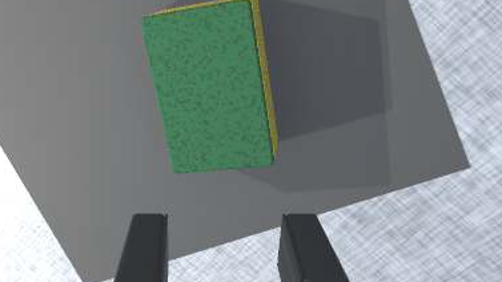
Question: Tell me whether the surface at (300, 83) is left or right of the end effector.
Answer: right

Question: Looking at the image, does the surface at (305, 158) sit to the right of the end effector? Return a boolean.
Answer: True

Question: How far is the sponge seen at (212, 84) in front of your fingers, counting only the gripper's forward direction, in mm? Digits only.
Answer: 143

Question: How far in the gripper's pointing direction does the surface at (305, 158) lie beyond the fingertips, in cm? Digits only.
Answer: 16.2

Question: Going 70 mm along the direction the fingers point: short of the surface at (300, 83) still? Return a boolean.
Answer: True

